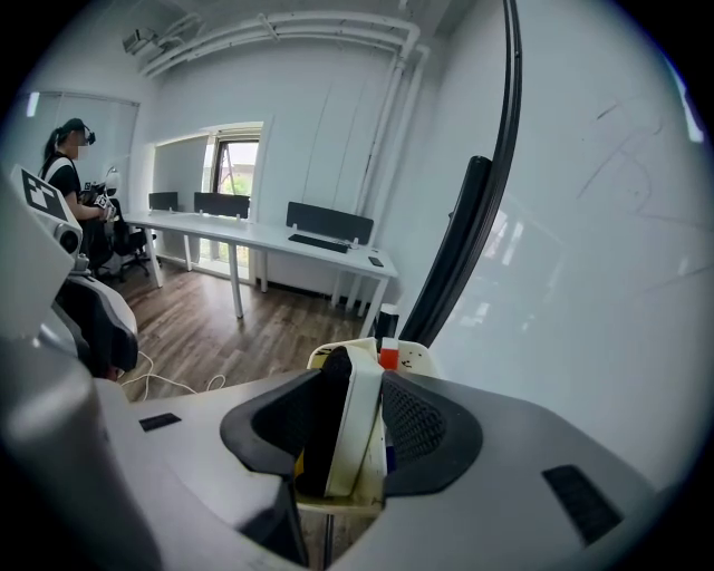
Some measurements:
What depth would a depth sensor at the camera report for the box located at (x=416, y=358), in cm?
15 cm
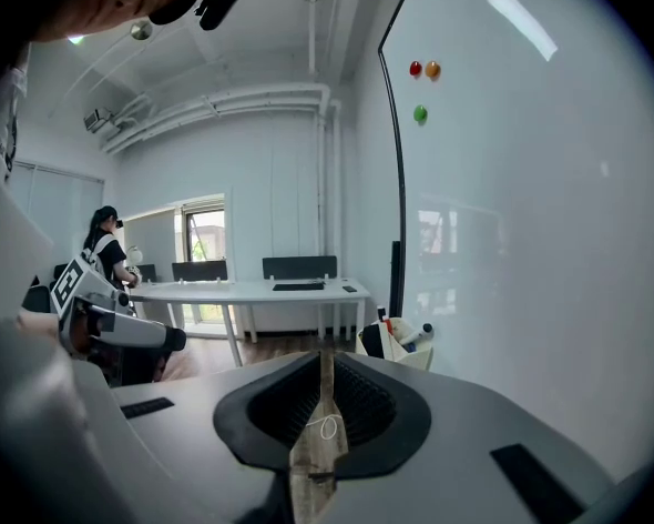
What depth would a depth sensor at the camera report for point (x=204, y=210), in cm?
191 cm
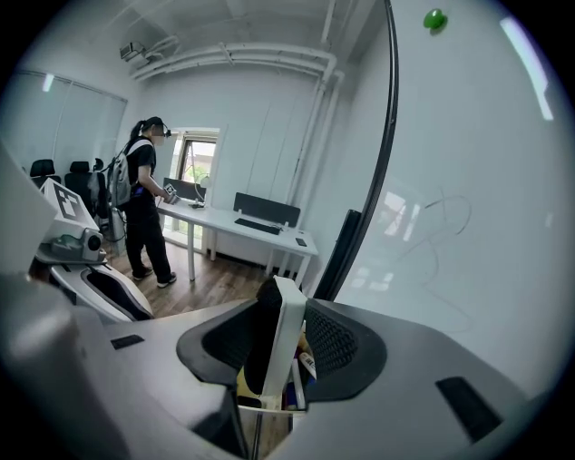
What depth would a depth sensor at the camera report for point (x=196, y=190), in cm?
155 cm
